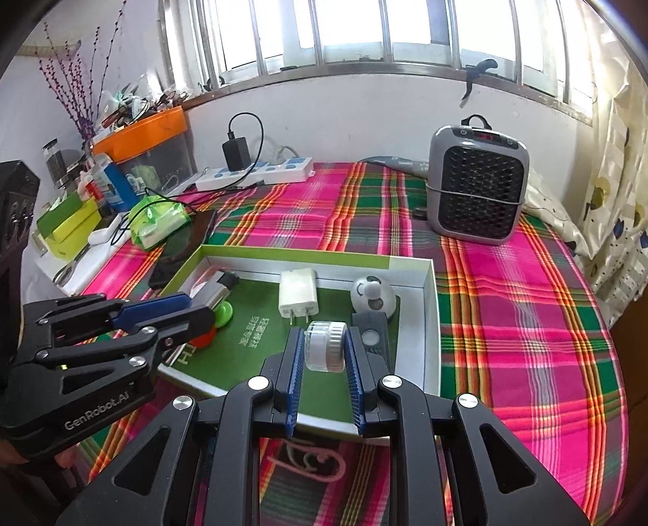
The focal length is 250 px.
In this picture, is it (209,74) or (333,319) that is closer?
(333,319)

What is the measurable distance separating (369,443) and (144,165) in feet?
2.203

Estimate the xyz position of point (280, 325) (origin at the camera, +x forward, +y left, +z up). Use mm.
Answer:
(207, 37, -53)

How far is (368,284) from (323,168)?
14.21 inches

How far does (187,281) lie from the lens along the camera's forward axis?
0.237 meters

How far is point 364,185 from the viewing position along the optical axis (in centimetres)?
40.7

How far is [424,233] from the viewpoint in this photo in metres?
0.279

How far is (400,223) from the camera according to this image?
0.294 meters

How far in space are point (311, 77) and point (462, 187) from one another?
0.400 m

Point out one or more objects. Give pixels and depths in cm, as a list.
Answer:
- grey heater (478, 181): 21.2 cm
- white charger plug (298, 291): 20.8 cm
- pink hook (335, 474): 10.8 cm
- white lid (325, 344): 11.1 cm

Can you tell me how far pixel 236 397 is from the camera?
2.62 inches

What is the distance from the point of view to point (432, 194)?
9.90 inches

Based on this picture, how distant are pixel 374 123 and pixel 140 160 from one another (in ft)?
1.788

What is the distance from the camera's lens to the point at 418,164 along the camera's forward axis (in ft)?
1.312

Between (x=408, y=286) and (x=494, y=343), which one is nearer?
(x=494, y=343)

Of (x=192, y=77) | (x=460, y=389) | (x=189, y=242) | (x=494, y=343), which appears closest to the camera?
(x=460, y=389)

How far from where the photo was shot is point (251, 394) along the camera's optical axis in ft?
0.224

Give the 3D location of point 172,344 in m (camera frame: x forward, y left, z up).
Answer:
(0.109, 0.079, -0.042)
